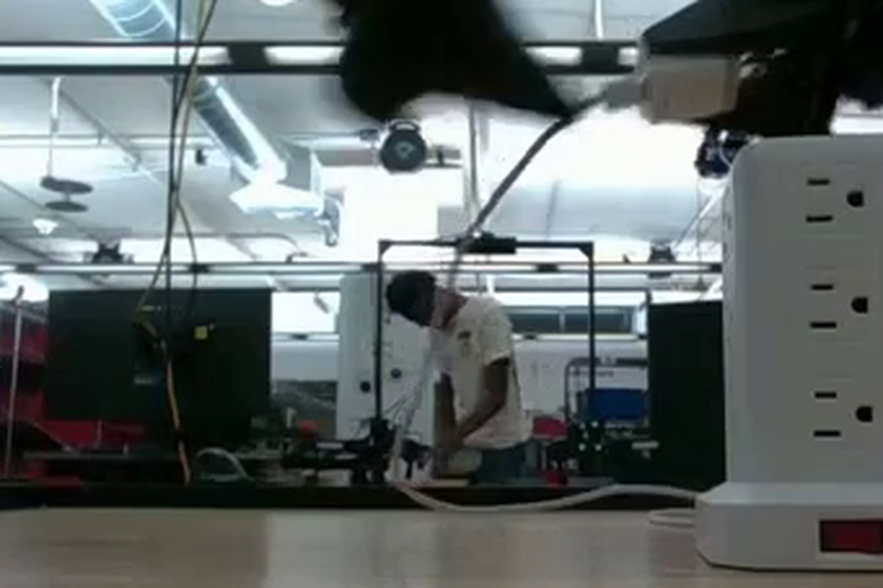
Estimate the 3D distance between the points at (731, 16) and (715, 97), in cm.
4.0
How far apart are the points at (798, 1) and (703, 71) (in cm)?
5.9
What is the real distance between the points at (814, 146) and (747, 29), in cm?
10.7
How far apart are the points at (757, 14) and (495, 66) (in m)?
0.11
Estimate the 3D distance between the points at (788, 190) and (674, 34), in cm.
12.5
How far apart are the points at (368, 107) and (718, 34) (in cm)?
15.9
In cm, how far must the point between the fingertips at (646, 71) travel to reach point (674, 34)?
2.2
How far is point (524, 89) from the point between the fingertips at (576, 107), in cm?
2.9
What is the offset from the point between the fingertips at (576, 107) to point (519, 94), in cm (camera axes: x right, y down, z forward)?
-2.5, 0.0, -1.7
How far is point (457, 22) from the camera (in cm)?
25.9
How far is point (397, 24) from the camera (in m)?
0.26
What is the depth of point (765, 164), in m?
0.45
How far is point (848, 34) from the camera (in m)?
0.36
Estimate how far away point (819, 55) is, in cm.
38.0
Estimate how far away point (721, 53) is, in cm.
35.1
